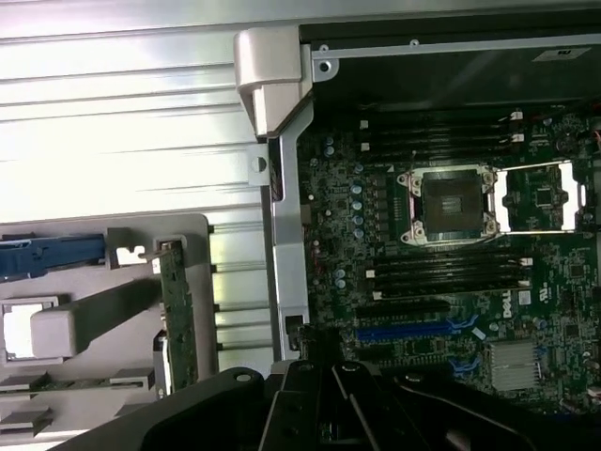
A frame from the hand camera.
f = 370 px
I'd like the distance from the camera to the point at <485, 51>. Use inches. 8 inches, roughly.
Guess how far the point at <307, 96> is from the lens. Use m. It's roughly 0.21 meters from the lens.
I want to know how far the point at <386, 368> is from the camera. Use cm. Roughly 36 centimeters.
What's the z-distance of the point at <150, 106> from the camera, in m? Approximately 0.37 meters.
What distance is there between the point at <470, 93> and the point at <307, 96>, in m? Approximately 0.18 meters.
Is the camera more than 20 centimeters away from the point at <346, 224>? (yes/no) Yes.
